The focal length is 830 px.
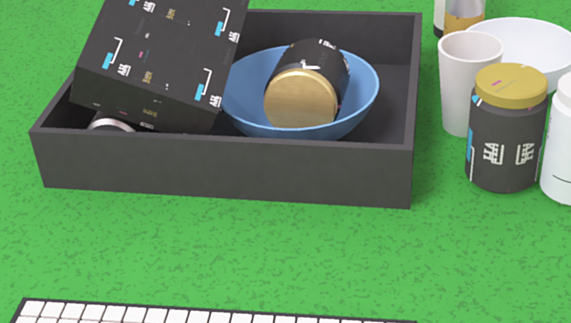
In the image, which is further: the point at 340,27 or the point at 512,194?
the point at 340,27

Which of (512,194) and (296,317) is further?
(512,194)

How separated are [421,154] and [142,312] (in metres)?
0.368

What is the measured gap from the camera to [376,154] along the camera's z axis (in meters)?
0.816

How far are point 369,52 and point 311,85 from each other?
0.796 feet

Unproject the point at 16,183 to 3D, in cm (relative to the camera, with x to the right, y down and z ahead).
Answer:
(-30.0, 2.4, 92.6)

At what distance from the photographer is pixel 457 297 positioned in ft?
2.453

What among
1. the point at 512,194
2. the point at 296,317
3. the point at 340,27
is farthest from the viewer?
the point at 340,27

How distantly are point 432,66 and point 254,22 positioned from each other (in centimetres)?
23.9

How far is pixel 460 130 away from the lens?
0.943 meters

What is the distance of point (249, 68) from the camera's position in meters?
1.004

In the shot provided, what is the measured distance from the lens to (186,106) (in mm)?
839

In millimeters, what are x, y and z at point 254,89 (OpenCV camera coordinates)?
(-37, -88, 1005)

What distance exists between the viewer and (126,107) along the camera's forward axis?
855mm

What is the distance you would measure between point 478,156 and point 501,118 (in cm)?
5.6

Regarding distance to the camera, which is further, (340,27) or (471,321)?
(340,27)

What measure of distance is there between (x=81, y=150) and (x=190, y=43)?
0.161 meters

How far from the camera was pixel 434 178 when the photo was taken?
88.9 cm

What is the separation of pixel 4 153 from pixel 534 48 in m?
0.663

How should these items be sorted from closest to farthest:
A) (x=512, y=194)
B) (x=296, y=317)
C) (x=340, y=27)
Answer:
(x=296, y=317), (x=512, y=194), (x=340, y=27)

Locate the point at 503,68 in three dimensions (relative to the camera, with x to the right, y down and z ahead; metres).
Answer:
(0.219, -0.094, 0.833)

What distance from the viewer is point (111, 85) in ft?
2.732

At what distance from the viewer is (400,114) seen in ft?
3.241
